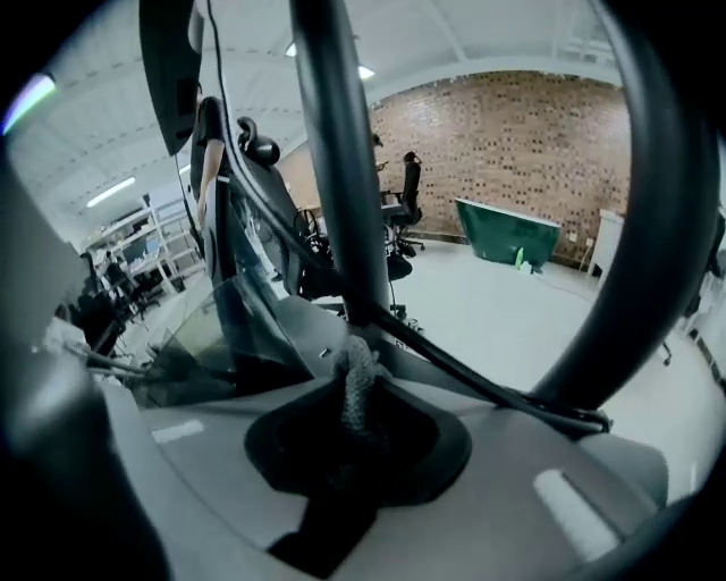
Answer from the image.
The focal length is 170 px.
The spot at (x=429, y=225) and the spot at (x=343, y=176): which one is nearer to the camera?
the spot at (x=343, y=176)
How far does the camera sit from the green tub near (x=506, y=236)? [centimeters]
approximately 154.1cm
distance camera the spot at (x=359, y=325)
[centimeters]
approximately 17.4cm
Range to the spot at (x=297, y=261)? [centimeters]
approximately 60.2cm
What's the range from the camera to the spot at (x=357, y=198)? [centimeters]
approximately 11.7cm
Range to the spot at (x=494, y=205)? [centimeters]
approximately 184.3cm
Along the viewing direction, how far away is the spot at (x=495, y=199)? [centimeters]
approximately 179.5cm
